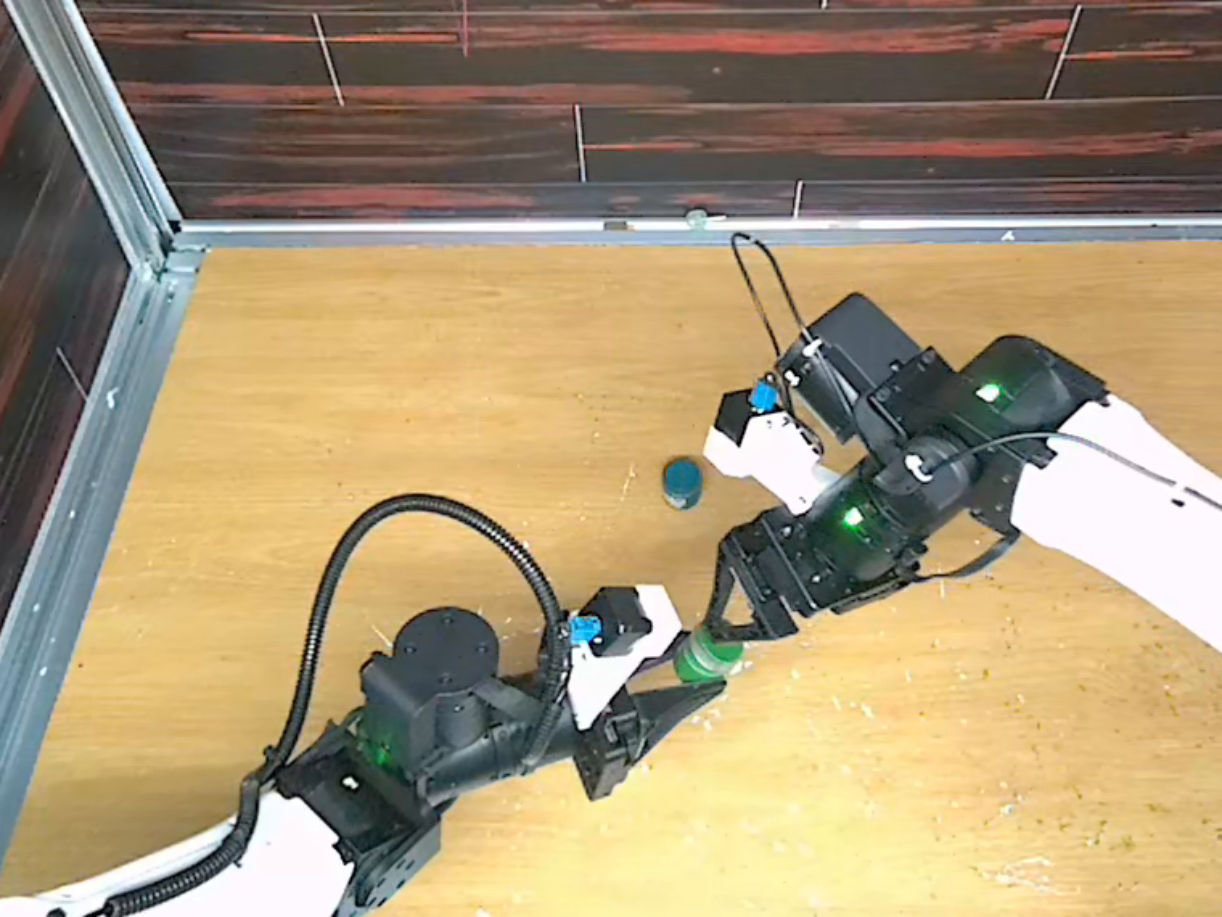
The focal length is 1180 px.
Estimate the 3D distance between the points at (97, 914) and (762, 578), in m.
0.36
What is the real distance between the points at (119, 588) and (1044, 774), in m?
0.76
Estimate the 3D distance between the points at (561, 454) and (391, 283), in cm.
28.0
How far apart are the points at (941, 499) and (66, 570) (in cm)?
80.1
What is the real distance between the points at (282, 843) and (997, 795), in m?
0.53
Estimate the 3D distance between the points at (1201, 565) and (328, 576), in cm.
48.2
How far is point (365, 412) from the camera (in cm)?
109.7
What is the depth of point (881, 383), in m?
0.61
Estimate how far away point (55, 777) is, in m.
0.89
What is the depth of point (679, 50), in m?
1.08
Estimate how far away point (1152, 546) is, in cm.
50.2
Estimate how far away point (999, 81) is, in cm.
111.4
